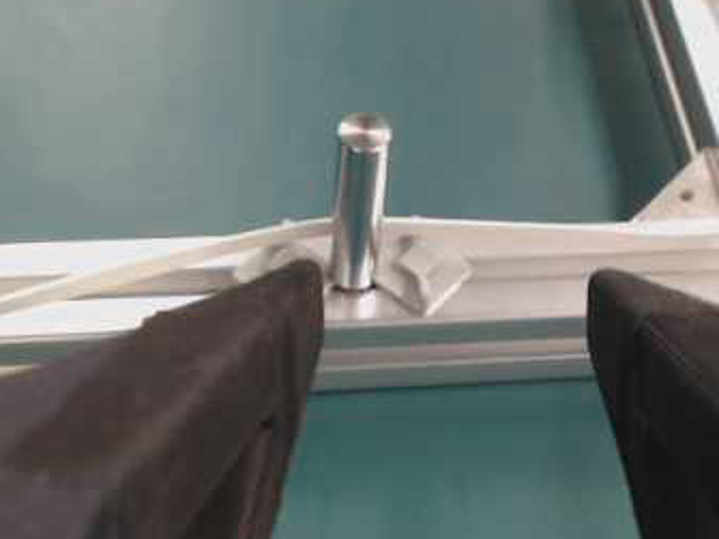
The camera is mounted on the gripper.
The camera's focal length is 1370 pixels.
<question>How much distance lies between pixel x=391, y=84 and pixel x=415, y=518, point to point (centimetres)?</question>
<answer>15.2</answer>
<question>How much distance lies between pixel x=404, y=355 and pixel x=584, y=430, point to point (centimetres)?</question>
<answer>5.1</answer>
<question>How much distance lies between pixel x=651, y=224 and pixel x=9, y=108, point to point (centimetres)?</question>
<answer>19.1</answer>
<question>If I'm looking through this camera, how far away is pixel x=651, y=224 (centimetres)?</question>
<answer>36.5</answer>
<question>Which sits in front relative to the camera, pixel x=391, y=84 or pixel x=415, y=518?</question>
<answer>pixel x=415, y=518</answer>
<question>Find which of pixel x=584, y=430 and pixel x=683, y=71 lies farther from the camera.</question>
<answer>pixel x=683, y=71</answer>
